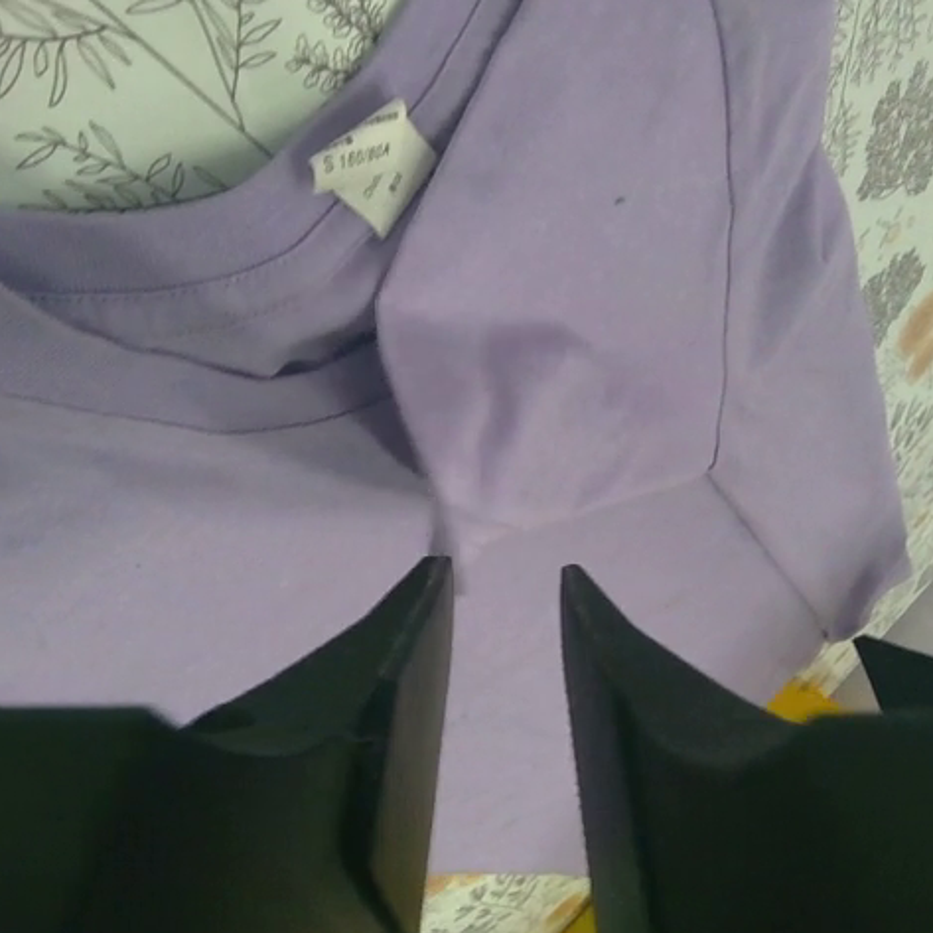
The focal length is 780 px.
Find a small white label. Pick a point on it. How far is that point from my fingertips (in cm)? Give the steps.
Where the fingertips would meet: at (500, 574), depth ≈ 14.9 cm
Small white label: at (379, 162), depth ≈ 17.3 cm
Ahead = object depth - fingertip depth = 17.3 - 14.9 = 2.4 cm
Right of the fingertips ≈ -2.7 cm
Down from the fingertips ≈ -8.9 cm
Total distance = √(ahead² + right² + down²) = √(2.4² + (-2.7)² + (-8.9)²) = 9.6 cm
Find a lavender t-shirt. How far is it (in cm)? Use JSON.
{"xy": [188, 425], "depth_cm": 18.5}
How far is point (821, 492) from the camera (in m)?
0.461
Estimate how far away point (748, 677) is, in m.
0.591
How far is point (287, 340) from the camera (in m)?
0.184
